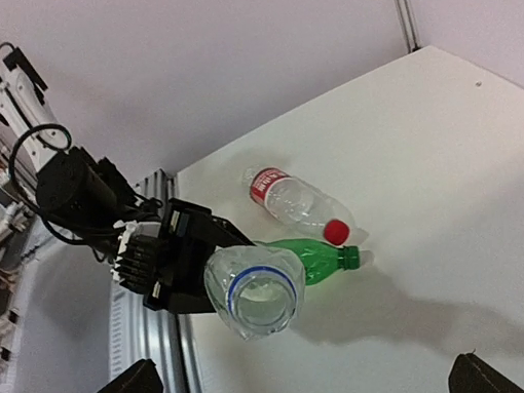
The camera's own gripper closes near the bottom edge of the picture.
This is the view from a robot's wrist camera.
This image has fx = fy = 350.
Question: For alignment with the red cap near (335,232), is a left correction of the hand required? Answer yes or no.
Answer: no

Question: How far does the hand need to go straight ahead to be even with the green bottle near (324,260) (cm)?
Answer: 29.8 cm

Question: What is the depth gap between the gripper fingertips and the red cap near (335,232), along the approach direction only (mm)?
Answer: 323 mm

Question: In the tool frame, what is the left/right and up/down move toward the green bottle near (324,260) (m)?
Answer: 0.028 m to the right, 0.156 m down

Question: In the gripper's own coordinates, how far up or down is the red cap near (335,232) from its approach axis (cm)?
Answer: 13.2 cm down

